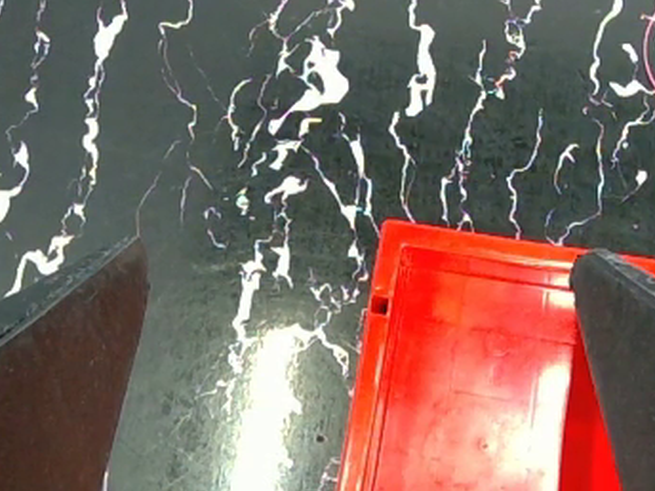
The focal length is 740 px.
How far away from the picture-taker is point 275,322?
38.2cm

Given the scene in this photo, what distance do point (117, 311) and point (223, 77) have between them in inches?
11.32

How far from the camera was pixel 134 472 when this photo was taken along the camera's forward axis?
0.381 metres

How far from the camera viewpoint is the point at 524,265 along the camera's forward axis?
0.294m

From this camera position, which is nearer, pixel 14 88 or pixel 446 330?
pixel 446 330

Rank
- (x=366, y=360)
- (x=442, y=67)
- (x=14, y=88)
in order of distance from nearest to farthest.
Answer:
(x=366, y=360)
(x=442, y=67)
(x=14, y=88)

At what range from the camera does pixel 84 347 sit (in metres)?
0.120

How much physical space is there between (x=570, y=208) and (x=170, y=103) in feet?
0.720

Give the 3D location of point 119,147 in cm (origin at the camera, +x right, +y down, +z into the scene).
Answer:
(-11.2, -5.3, 40.4)

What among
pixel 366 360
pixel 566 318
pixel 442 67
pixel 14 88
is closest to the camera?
pixel 366 360

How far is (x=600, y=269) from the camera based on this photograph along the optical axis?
137 millimetres

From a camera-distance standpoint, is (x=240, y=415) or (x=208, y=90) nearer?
(x=240, y=415)

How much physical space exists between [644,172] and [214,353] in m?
0.237

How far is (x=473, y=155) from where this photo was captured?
38.1 centimetres

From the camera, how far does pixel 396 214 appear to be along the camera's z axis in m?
0.381

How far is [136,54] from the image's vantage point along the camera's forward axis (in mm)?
410

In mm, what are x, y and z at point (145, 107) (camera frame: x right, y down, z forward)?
(-99, -76, 405)

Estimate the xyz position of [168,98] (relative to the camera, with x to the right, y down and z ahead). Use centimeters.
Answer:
(-8.6, -8.1, 40.5)

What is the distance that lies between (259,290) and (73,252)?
10.2cm

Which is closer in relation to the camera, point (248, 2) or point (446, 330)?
point (446, 330)

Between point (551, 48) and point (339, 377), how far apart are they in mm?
204

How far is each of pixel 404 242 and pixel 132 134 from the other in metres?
0.183

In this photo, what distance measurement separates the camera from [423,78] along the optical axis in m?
0.389
